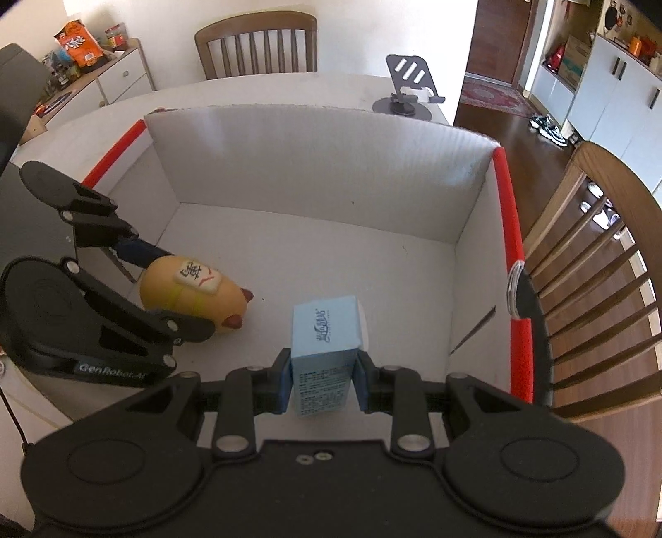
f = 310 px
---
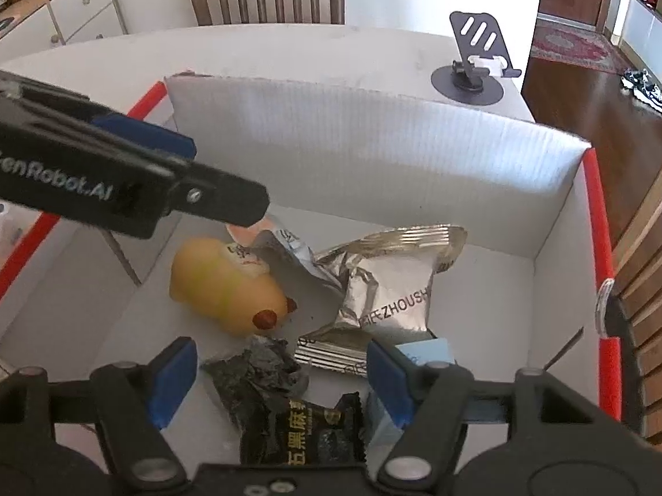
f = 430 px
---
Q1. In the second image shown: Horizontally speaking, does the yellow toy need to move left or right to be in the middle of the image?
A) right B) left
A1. A) right

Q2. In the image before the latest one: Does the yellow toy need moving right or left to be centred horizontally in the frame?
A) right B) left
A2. A) right

